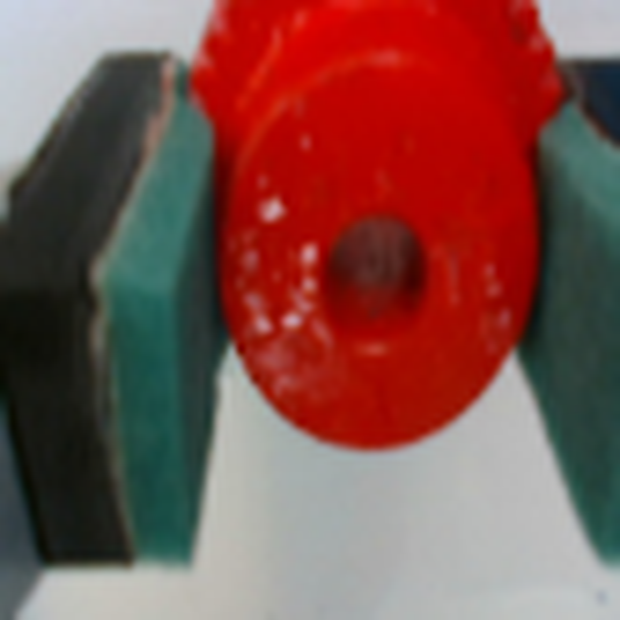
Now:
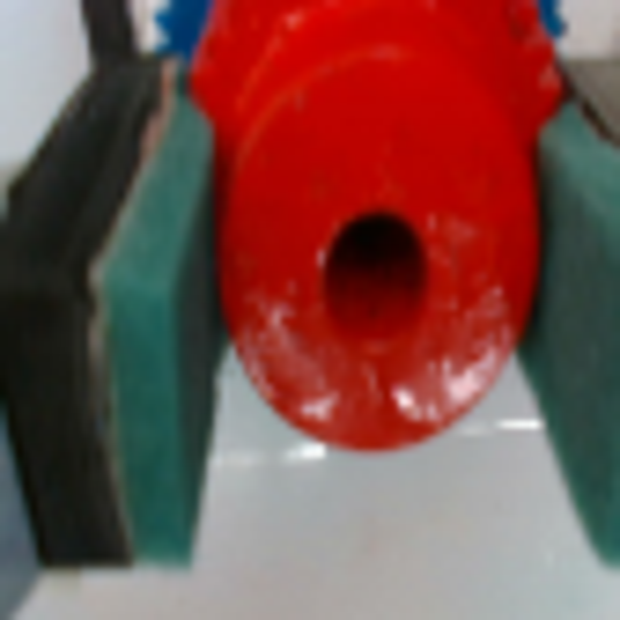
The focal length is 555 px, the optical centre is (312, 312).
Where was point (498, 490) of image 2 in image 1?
[541, 567]
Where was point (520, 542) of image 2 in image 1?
[558, 605]
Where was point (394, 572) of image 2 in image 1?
out of view
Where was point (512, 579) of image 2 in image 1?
out of view
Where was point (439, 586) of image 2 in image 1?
out of view
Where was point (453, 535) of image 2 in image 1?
[501, 605]
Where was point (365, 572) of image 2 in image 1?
out of view
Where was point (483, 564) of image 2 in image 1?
out of view
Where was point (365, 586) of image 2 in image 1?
out of view
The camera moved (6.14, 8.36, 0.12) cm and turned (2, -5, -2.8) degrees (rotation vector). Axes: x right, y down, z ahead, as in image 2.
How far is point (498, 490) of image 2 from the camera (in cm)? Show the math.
Match in image 1: (541, 567)
Lens distortion: too large to triangulate
Estimated depth ≈ 31.3 cm
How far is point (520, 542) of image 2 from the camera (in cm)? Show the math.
Match in image 1: (558, 605)
Lens distortion: too large to triangulate
Estimated depth ≈ 32.3 cm
